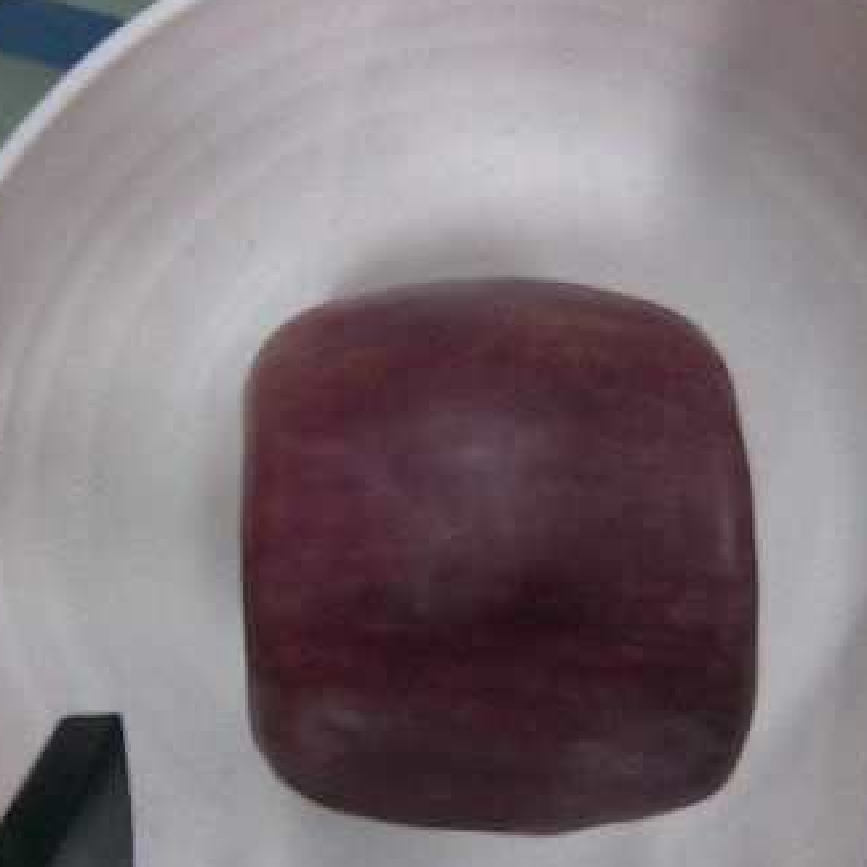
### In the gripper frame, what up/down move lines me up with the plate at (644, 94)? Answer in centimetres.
up: 8.4cm

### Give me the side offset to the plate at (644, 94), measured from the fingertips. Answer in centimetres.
right: 2.4cm

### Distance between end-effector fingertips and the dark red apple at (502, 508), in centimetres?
4.1cm

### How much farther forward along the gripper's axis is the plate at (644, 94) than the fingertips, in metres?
0.051m

